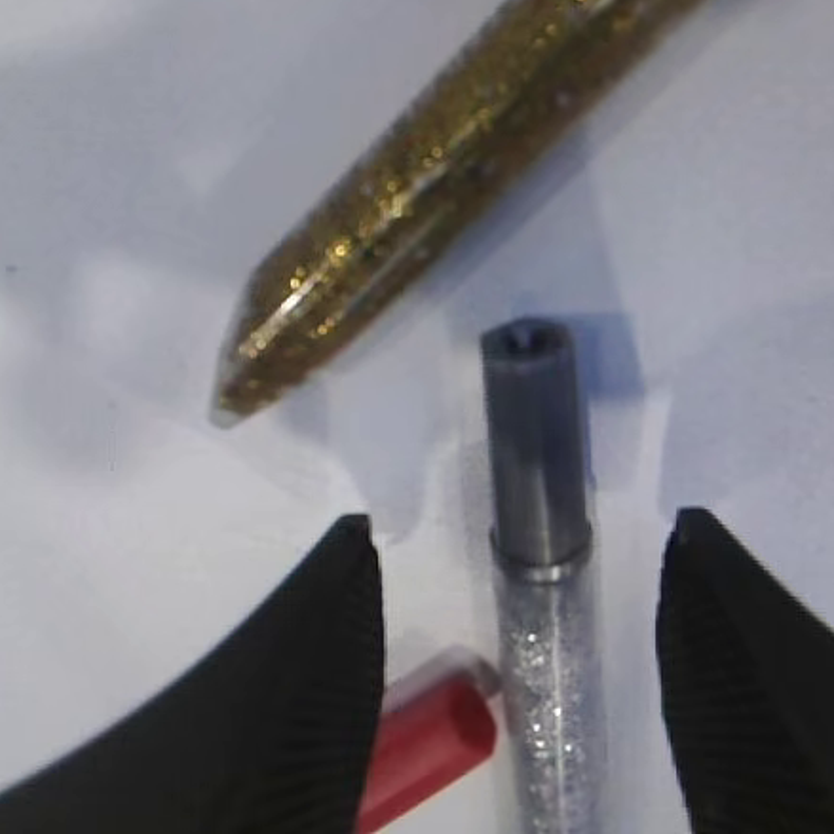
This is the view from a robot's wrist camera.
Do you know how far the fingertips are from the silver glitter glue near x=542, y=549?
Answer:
4 millimeters.
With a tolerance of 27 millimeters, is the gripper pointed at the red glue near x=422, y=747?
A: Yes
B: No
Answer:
B
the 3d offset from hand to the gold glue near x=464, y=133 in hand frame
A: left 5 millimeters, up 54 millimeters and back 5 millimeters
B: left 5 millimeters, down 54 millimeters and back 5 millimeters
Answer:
A
